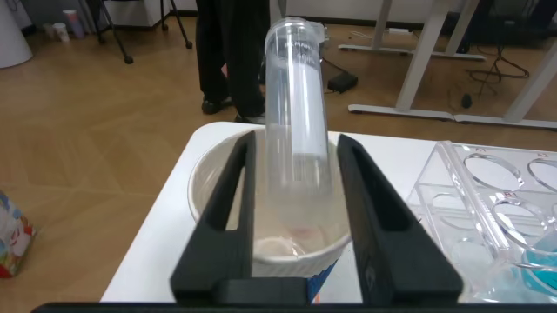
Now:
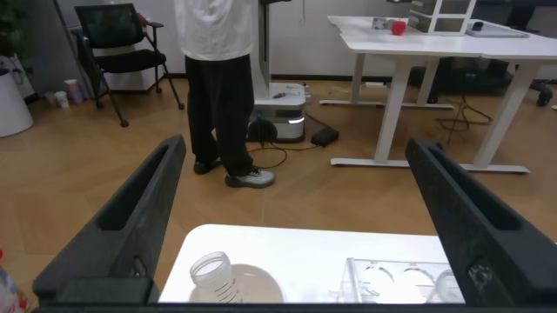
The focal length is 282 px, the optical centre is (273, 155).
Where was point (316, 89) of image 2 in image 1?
[335, 33]
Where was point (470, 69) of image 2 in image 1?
[510, 16]
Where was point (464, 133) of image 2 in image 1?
[495, 86]
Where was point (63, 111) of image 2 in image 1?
[63, 45]
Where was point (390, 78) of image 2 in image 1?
[420, 24]
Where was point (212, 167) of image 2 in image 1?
[221, 108]
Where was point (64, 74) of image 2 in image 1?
[63, 4]
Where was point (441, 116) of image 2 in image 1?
[471, 68]
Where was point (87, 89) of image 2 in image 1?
[88, 21]
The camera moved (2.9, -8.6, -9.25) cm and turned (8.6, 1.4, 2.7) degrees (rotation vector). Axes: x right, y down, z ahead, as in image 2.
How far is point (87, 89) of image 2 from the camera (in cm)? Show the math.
Match in image 1: (88, 21)
Lens distortion: small
Corrected for the turn = (88, 21) rotated by (-8.6, -1.4, -2.7) degrees = (84, 77)
Parallax in y = 77 − 89 = -12 px
Pixels from centre = 77 − 155 = -78 px
Depth = (focal length × move down − pixels from centre × move ahead) ÷ parallax = (282 × (-8.6) − (-78) × (-9.25)) ÷ (-12) = (-2425.2 − 721.5) ÷ (-12) = -3146.7 ÷ (-12) = 262.2 cm
